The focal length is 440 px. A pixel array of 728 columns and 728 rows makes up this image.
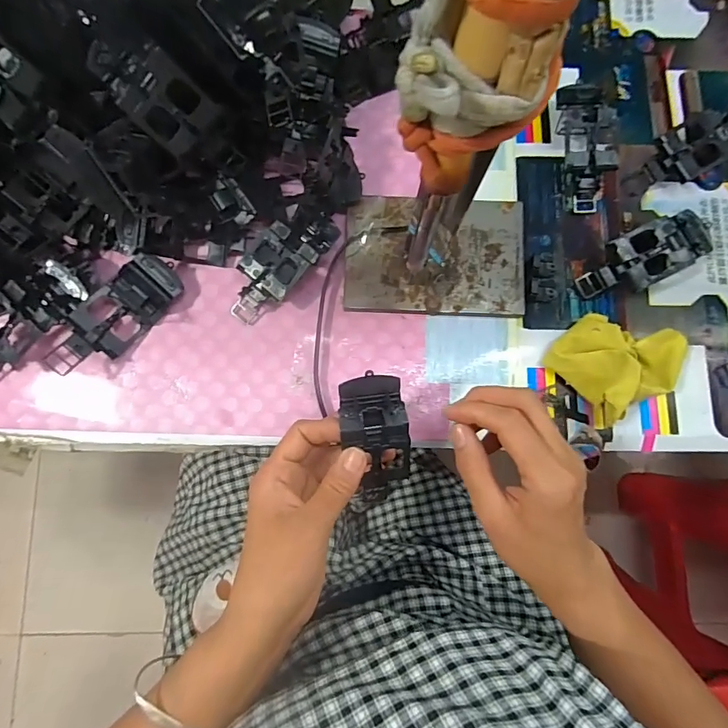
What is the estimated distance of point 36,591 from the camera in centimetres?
105.7

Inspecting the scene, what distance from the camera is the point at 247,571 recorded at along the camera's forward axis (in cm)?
26.3

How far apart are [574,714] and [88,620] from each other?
122.5 centimetres

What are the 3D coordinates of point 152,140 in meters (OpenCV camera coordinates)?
(-0.142, -0.150, 0.298)

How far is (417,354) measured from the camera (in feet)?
1.218

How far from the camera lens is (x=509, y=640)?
280 mm

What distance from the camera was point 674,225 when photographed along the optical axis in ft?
1.185

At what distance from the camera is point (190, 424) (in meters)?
0.360

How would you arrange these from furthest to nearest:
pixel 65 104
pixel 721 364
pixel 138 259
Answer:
pixel 721 364 → pixel 138 259 → pixel 65 104

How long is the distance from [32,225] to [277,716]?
14.58 inches

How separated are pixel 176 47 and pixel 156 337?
207mm

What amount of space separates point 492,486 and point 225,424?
0.695 feet

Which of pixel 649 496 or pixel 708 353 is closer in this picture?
pixel 708 353

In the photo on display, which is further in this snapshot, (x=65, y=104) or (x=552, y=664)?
(x=65, y=104)

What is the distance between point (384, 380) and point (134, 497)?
3.531ft

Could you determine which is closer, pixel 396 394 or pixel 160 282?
pixel 396 394

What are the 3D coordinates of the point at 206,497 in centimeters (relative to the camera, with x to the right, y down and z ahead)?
(-15.9, 13.5, 44.8)

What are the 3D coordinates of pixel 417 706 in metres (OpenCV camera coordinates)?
(0.028, 0.180, 0.233)

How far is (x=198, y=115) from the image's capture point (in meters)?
0.302

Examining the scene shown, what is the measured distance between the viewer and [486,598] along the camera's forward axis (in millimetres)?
409

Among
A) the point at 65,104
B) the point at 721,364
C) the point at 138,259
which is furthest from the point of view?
the point at 721,364

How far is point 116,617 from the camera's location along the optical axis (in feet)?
3.550

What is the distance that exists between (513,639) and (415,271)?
26.9 centimetres
